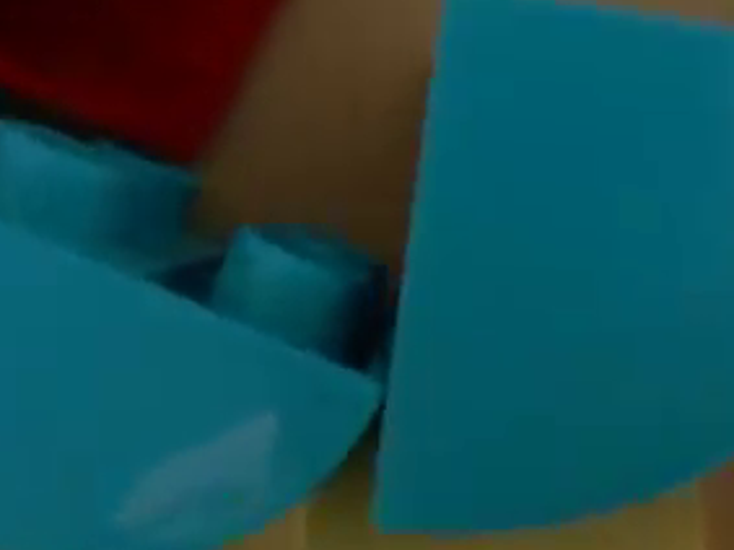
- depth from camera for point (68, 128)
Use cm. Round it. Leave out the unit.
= 8
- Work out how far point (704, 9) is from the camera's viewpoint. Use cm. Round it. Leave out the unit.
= 9
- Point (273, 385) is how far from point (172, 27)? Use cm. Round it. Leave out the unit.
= 3
